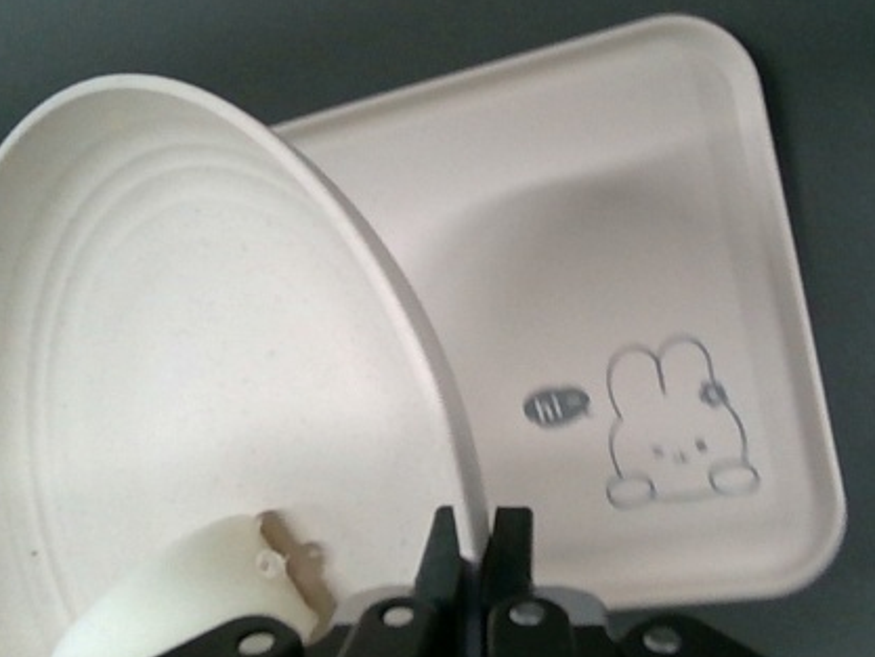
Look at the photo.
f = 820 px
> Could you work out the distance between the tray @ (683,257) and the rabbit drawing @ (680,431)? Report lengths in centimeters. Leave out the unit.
6.9
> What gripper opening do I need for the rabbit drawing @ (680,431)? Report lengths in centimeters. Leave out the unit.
5.0
